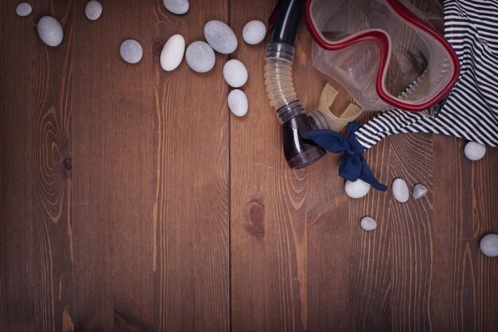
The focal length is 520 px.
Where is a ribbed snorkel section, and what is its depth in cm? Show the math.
Location: (282, 81)
Edge pixels: (275, 43), (287, 120)
Apparent size = √((287 - 275)² + (120 - 43)²) = 78 px
Actual size ≈ 7.5 cm
Depth = focal length × actual size / apparent size = 520 × 7.5 / 78 = 50.0 cm
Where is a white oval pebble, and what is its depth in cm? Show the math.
Location: (173, 52)
Edge pixels: (165, 70), (180, 34)
Apparent size = √((180 - 165)² + (70 - 34)²) = 39 px
Actual size ≈ 3.8 cm
Depth = focal length × actual size / apparent size = 520 × 3.8 / 39 = 50.7 cm
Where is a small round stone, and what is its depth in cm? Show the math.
Location: (220, 37)
Edge pixels: (207, 23), (233, 51)
Apparent size = √((233 - 207)² + (51 - 23)²) = 38 px
Actual size ≈ 3.7 cm
Depth = focal length × actual size / apparent size = 520 × 3.7 / 38 = 50.6 cm
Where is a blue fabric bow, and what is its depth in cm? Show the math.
Location: (350, 152)
Edge pixels: (325, 130), (382, 190)
Apparent size = √((382 - 325)² + (190 - 130)²) = 83 px
Actual size ≈ 7.8 cm
Depth = focal length × actual size / apparent size = 520 × 7.8 / 83 = 48.9 cm
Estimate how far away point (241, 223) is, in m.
0.52
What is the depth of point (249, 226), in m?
0.52
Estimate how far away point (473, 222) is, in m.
0.52
